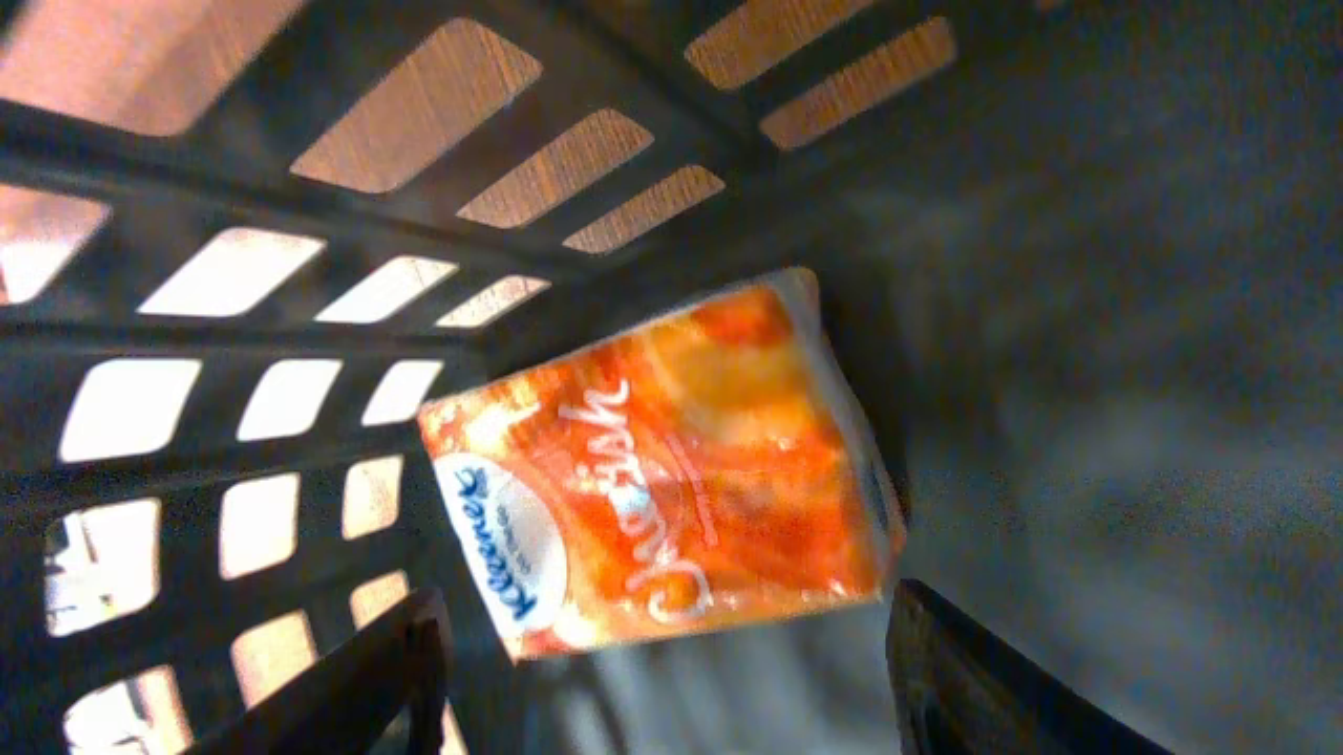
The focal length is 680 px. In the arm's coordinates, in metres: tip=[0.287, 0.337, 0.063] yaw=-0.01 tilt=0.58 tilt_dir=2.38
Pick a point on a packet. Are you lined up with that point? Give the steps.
Packet: pixel (668, 495)
Spot straight below the gripper: (705, 585)
Error right in the picture ≈ -0.005 m
Error up in the picture ≈ 0.014 m
Picture right, in the arm's axes = (cos(yaw), sin(yaw)) = (cos(-0.01), sin(-0.01)) = (1.000, -0.010)
Picture up, in the arm's axes = (-sin(yaw), cos(yaw)) = (0.010, 1.000)
Move = error right × picture right + error up × picture up = -0.005 × (1.000, -0.010) + 0.014 × (0.010, 1.000) = (-0.005, 0.014) m
Target = tip + move = (0.287, 0.337) + (-0.005, 0.014) = (0.282, 0.351) m
Distance to move = √((-0.005)² + 0.014²) = 0.015 m
Lined up (within 0.02 m)? 0.015 < 0.02, so yes
